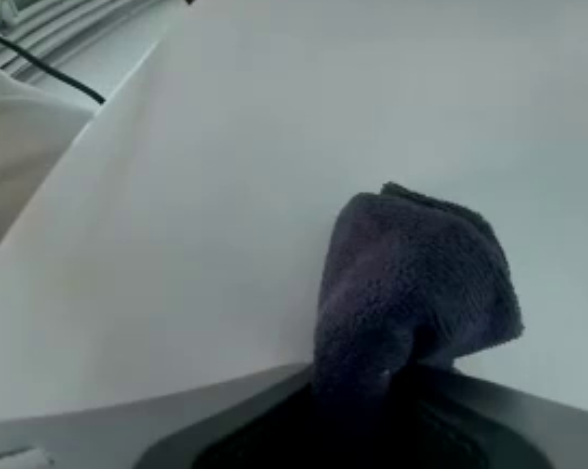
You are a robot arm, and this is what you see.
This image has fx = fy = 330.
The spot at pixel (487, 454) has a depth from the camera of 5.2 cm.
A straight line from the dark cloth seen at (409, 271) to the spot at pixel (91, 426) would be 8.6 cm long.
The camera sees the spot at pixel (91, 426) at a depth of 6.4 cm.
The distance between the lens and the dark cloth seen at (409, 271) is 8.6 cm.
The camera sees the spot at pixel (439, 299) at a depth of 8.4 cm.
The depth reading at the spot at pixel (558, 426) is 5.2 cm.
